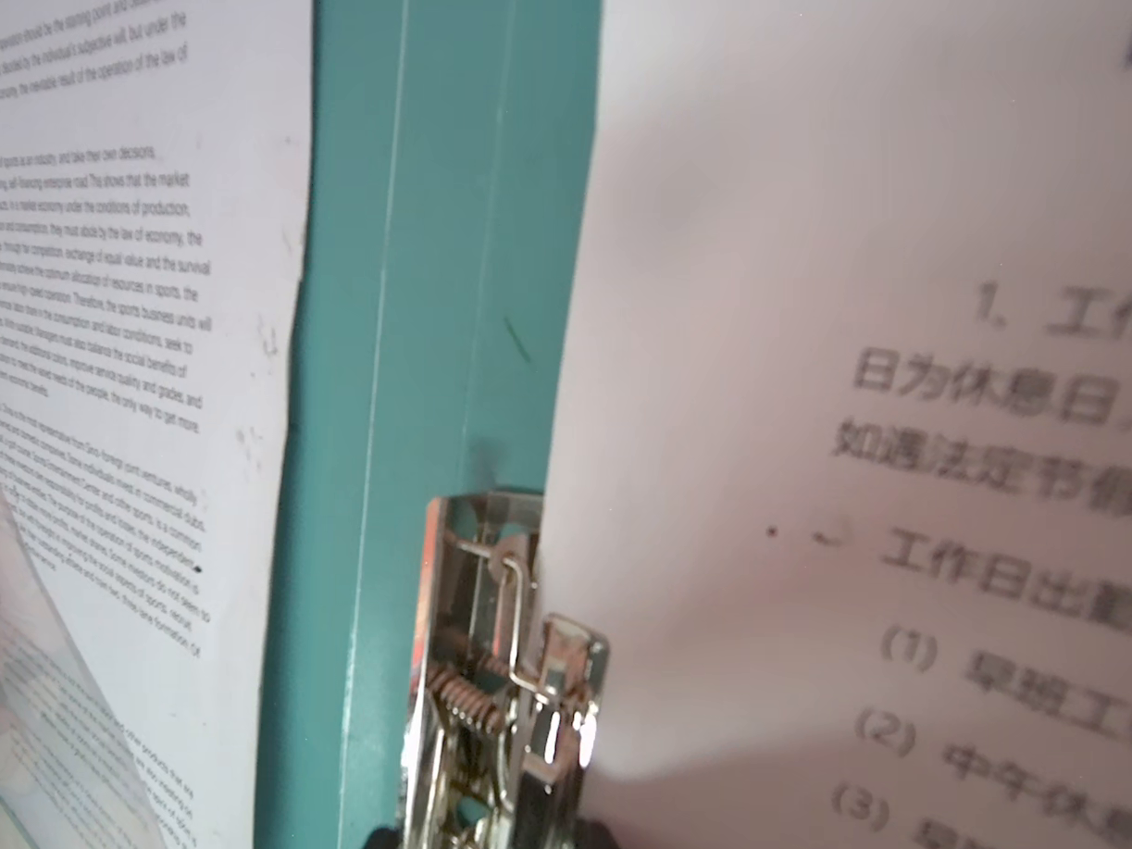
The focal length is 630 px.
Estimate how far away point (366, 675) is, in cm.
12.1
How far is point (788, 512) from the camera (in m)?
0.07
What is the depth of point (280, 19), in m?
0.11
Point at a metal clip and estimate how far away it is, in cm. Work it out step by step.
Pixel: (497, 741)
Edges: (402, 771), (579, 789)
Span in pixels = sqrt((579 - 402)^2 + (789 - 771)^2) = 178 px
Physical span: about 2.9 cm
Depth = focal length * physical span / span in pixels = 630 * 2.9 / 178 = 10.3 cm
